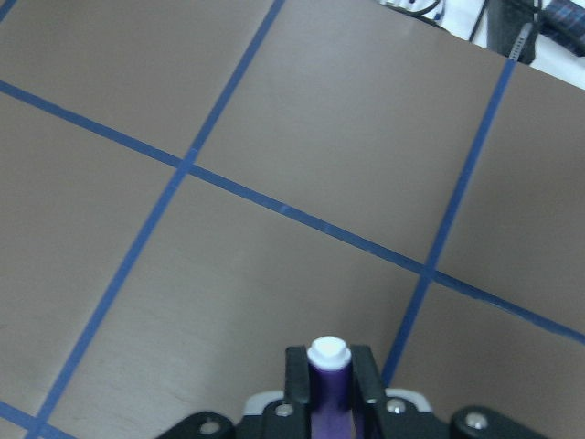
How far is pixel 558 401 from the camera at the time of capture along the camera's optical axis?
0.354 meters

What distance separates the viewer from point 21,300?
13.93 inches

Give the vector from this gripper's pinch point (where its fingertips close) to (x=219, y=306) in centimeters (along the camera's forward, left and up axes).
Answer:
(20.0, 7.6, -1.5)

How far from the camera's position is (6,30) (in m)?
0.414

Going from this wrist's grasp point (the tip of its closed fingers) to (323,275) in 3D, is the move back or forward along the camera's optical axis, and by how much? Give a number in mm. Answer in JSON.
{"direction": "forward", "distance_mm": 210}

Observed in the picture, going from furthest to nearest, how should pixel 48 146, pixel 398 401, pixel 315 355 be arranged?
pixel 48 146 > pixel 315 355 > pixel 398 401

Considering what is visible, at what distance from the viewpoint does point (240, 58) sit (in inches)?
16.47

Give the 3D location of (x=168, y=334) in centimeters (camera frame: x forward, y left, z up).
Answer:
(35.3, 10.5, -9.4)

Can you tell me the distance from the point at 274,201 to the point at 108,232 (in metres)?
0.148

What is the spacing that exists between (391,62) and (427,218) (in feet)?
0.533

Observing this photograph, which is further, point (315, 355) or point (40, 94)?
point (40, 94)

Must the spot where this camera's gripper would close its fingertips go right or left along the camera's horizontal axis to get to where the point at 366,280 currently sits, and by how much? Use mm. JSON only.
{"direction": "right", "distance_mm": 50}

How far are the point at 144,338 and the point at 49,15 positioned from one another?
1.092ft

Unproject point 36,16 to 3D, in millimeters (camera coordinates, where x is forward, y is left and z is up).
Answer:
(419, 257, 203)

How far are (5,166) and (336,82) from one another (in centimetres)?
31.6

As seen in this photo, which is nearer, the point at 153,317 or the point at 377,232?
the point at 153,317

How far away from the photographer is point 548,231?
0.390 m

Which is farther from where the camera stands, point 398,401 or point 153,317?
point 153,317

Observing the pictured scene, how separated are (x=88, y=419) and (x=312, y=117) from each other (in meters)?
0.321

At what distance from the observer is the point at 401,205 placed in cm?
39.0

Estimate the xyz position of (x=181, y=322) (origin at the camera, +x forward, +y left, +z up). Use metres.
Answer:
(0.356, 0.095, -0.085)

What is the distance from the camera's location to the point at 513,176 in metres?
0.401

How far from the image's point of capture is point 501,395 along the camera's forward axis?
1.160 feet

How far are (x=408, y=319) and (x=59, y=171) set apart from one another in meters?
0.336

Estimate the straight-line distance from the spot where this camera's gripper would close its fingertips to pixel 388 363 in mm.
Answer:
215

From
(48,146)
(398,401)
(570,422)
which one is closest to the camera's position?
(398,401)

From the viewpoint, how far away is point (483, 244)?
1.260ft
